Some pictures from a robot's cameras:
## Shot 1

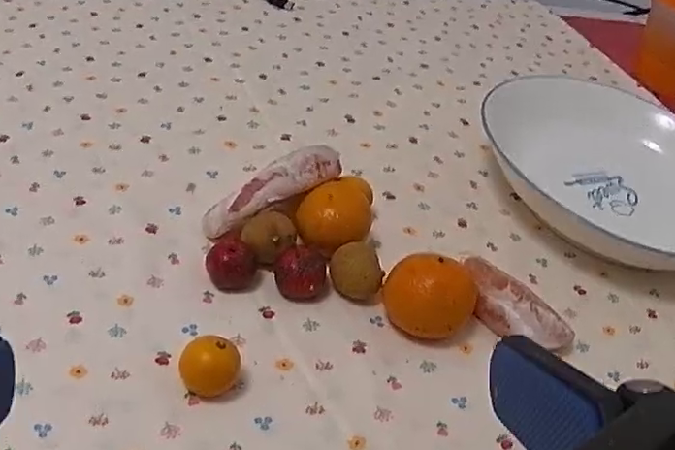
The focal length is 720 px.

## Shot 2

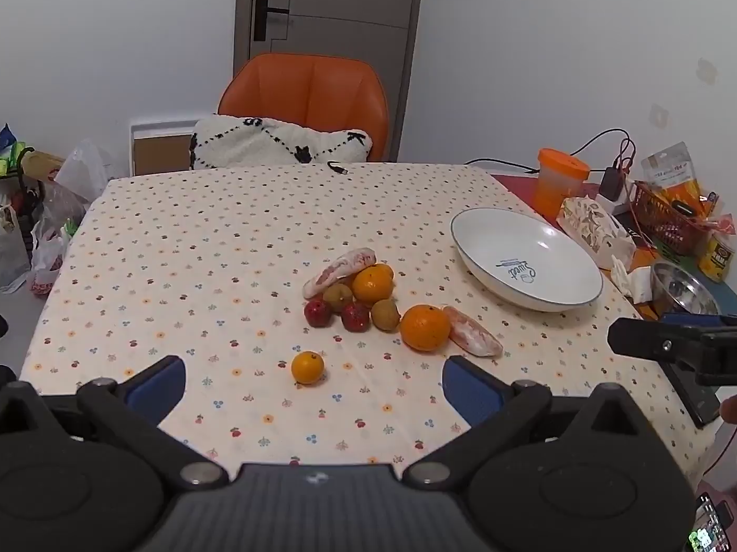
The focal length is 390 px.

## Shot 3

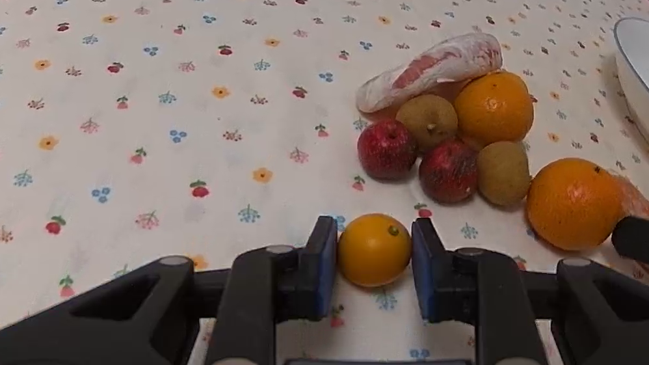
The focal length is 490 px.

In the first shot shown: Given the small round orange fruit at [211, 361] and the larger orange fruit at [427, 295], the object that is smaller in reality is the small round orange fruit.
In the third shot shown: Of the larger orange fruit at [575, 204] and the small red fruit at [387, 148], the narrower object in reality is the small red fruit.
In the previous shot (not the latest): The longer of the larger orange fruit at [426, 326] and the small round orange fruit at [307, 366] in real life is the larger orange fruit.
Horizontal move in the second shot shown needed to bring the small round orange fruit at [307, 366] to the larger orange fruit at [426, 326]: right.
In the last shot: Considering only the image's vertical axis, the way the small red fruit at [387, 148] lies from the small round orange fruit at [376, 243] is up.
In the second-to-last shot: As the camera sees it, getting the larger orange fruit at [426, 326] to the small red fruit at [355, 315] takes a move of 5.7 centimeters to the left, 0.9 centimeters up and 2.1 centimeters forward.
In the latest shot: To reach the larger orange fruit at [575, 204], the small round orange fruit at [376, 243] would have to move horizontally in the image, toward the right.
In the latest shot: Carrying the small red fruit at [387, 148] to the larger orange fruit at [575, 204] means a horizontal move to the right in the frame.
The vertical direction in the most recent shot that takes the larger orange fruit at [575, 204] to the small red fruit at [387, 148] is up.
